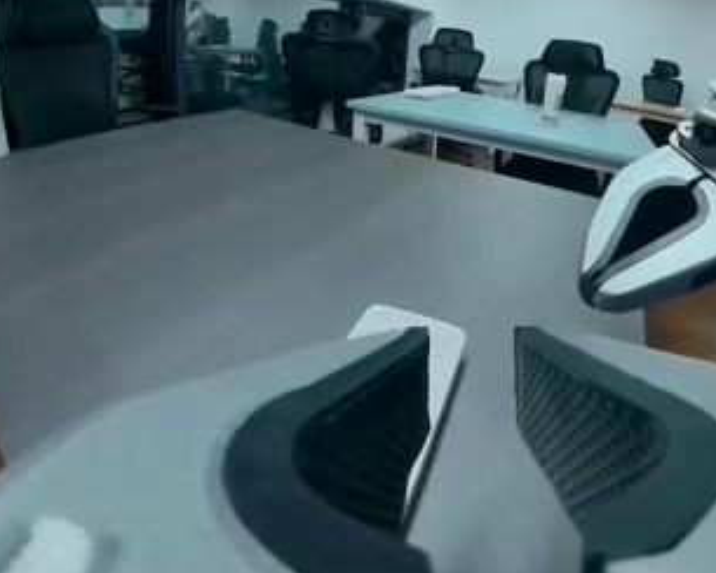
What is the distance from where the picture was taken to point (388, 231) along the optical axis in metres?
0.480

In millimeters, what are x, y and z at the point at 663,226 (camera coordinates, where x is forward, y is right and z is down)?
(173, 192, -25)

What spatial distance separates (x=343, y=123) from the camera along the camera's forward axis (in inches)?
67.97

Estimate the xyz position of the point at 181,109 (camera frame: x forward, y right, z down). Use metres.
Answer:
(1.732, -0.989, -0.856)

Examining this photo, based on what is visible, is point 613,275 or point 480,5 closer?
point 613,275

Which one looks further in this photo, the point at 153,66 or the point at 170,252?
the point at 153,66

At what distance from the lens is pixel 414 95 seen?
4.556 ft

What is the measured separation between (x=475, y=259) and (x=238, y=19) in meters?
2.092

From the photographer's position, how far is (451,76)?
2155 mm

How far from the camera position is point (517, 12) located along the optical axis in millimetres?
2673

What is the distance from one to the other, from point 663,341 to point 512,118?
1105 millimetres

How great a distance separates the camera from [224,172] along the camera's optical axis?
2.069 ft

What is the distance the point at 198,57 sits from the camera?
5.442 ft

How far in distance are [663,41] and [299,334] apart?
4.034 meters

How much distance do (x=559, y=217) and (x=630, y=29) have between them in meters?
3.584

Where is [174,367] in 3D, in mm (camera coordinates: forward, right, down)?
(305, -149, 71)

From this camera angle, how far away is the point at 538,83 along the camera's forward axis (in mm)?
1358

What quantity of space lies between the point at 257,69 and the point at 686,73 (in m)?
3.879

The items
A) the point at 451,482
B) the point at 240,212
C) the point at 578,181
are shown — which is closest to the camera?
the point at 451,482

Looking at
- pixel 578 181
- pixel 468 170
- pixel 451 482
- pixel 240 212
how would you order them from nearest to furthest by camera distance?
pixel 451 482
pixel 240 212
pixel 468 170
pixel 578 181

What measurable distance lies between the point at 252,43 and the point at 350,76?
2.617 ft

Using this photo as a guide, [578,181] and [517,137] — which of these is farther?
[578,181]

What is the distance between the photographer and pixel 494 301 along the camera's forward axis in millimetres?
363
